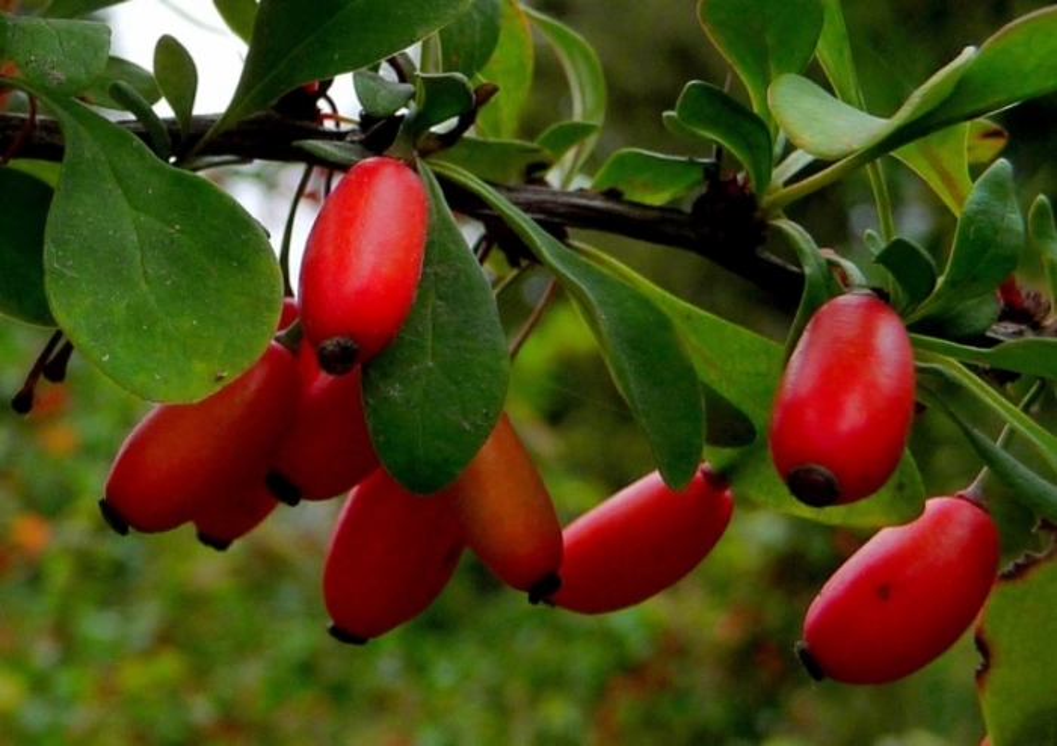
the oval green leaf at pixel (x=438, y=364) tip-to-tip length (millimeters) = 15
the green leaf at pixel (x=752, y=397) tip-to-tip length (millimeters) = 21
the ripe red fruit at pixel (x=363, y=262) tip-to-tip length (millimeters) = 10
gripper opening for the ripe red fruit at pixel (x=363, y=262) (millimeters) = 5
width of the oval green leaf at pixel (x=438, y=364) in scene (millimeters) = 7
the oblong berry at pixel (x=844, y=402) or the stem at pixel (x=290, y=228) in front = oblong berry
